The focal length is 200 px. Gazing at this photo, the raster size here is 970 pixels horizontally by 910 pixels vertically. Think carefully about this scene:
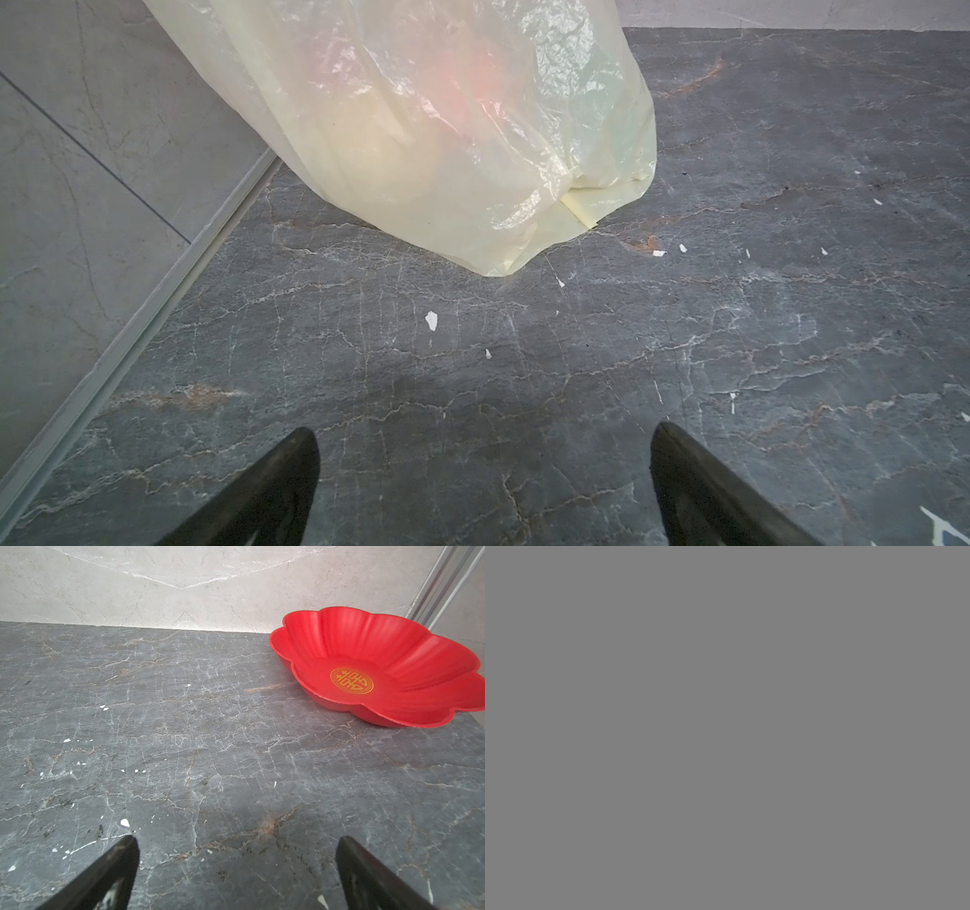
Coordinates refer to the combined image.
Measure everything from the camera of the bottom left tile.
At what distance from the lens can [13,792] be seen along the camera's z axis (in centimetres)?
18.3

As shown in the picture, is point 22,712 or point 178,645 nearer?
point 22,712

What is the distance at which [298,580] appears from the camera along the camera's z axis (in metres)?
0.364

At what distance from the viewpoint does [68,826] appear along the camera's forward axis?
16.7cm

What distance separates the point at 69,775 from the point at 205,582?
0.351 meters

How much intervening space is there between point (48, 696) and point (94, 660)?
0.084 meters

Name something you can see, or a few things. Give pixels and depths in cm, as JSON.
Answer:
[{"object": "red flower-shaped plate", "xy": [370, 625], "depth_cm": 33.6}]

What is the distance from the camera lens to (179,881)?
5.79 inches

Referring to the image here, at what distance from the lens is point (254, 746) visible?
0.226m

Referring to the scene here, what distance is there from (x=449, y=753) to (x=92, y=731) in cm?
40.0

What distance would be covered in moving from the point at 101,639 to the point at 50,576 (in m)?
0.146

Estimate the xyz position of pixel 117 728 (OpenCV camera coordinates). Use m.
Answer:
(-0.146, 0.001, 0.235)

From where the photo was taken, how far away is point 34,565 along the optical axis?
1.162ft

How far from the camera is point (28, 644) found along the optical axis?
344mm

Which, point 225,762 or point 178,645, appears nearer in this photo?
point 225,762

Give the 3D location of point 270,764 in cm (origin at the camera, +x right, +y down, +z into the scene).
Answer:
(2.9, 3.6, 21.2)

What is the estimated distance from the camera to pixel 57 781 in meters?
0.191

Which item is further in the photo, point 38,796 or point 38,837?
point 38,796
